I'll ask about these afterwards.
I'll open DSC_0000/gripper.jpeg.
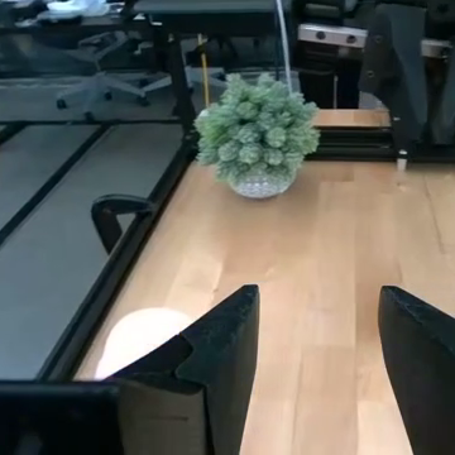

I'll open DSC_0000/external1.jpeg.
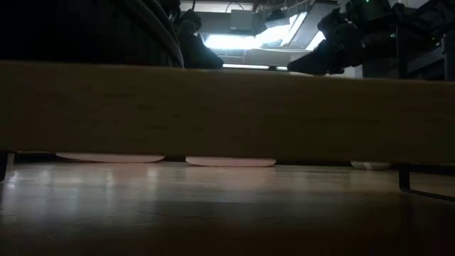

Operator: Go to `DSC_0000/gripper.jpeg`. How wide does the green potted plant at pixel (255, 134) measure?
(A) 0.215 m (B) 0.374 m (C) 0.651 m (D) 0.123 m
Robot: (D)
